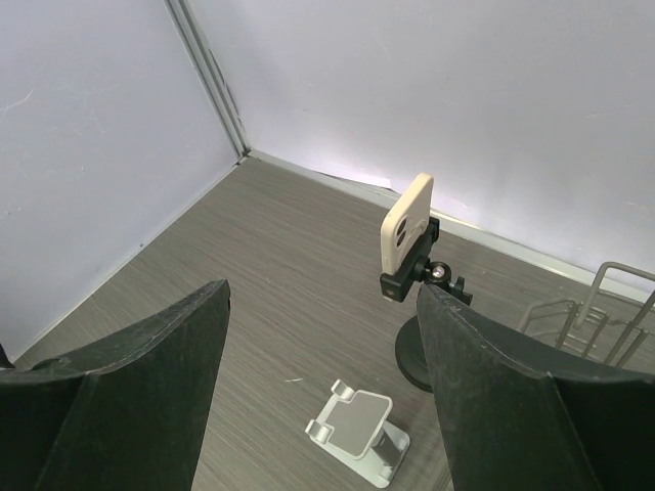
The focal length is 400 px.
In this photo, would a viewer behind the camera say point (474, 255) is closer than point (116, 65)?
Yes

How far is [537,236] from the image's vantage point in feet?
2.006

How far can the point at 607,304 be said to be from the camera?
1.700ft

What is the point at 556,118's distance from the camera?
0.466m

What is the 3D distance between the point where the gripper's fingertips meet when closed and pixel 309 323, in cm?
45.2

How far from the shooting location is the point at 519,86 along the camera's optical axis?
46.6cm

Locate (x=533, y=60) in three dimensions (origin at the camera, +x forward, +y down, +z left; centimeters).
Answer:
(43.6, -20.2, -22.5)

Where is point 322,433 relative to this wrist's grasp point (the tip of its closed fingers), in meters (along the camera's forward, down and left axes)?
(0.276, 0.183, 0.004)

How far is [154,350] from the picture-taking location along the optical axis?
0.086m

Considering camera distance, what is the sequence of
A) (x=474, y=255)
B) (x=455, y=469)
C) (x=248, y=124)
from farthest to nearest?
(x=248, y=124)
(x=474, y=255)
(x=455, y=469)

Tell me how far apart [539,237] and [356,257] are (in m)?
0.283

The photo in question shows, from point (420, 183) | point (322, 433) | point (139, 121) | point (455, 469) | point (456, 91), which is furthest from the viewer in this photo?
point (139, 121)

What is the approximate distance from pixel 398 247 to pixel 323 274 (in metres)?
0.292

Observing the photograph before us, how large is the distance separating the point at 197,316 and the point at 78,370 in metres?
0.046

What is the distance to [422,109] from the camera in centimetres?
57.6

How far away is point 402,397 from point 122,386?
47.1 cm

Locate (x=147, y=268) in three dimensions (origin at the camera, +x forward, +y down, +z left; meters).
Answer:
(0.730, 0.043, 0.332)

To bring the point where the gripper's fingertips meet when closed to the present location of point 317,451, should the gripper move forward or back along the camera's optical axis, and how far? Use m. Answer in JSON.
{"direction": "forward", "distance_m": 0.326}

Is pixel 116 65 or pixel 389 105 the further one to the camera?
pixel 116 65

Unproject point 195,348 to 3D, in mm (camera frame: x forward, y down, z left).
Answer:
(112, 29, 37)

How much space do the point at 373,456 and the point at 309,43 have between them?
0.580 meters

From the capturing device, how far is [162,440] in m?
0.091

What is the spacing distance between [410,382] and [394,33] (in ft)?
1.468

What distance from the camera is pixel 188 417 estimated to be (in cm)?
10.7

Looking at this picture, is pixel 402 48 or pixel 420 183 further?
pixel 402 48

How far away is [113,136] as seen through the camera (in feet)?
2.342

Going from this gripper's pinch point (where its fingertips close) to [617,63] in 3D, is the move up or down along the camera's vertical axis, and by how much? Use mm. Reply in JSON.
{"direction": "up", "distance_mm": 196}
